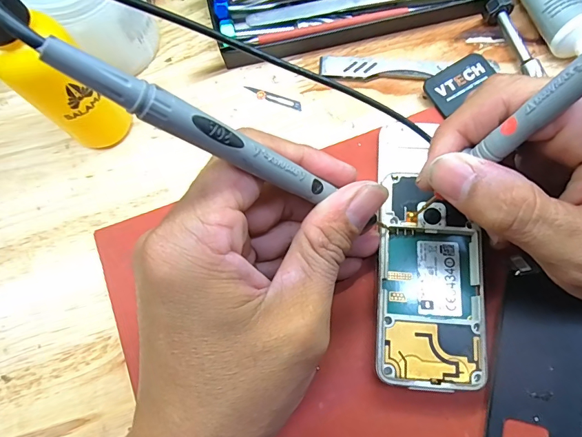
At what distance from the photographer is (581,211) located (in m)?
0.13

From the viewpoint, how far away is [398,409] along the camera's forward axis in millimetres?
178

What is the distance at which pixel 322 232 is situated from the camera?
141mm

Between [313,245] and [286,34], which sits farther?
[286,34]

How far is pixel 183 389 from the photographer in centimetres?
12.5

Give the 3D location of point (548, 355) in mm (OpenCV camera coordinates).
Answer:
(122, 65, 179)

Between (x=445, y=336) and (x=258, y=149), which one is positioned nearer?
(x=258, y=149)

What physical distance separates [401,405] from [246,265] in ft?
0.35

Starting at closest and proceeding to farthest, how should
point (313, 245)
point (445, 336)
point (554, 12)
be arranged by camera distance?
point (313, 245), point (445, 336), point (554, 12)

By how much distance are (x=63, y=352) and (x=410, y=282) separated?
0.17m

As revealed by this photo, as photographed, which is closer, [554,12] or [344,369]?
[344,369]

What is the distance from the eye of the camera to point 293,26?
0.23 metres

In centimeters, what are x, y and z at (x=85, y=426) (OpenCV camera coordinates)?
(-9.7, 9.9, 19.4)

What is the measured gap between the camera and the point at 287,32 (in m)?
0.23

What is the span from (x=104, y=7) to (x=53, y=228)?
11.9 centimetres

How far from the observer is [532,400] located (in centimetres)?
17.4

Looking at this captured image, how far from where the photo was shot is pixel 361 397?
180 millimetres

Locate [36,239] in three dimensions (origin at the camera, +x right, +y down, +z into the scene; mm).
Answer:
(-136, 11, 221)

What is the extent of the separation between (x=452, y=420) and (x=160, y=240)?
0.499 feet

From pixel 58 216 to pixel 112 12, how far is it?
11.2cm

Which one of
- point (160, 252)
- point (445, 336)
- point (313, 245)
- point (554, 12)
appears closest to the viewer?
point (160, 252)

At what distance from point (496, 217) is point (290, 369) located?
0.282 ft

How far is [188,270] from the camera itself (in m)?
0.12
